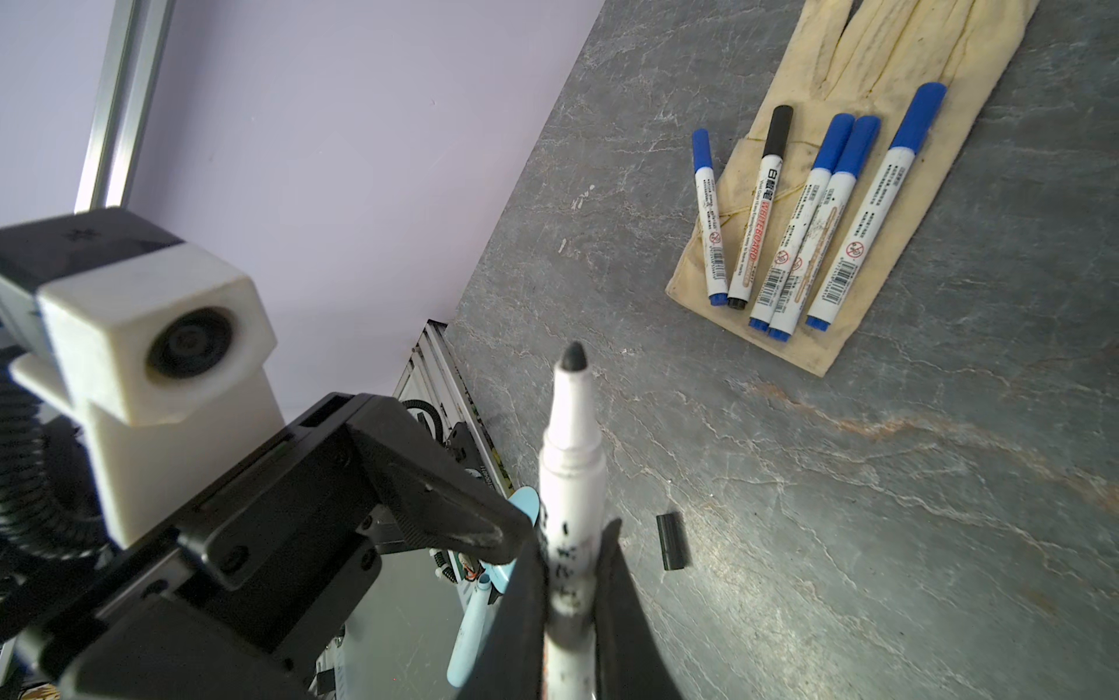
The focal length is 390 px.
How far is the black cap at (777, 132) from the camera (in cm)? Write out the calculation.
True size ~ 3.4 cm
Edges: (773, 154), (784, 104)
Size in the image = sqrt((784 - 773)**2 + (154 - 104)**2) = 51 px
Depth = focal length * true size / size in the image = 390 * 3.4 / 51 = 26.0 cm
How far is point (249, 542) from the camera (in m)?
0.123
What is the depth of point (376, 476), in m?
0.164
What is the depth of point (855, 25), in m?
0.266
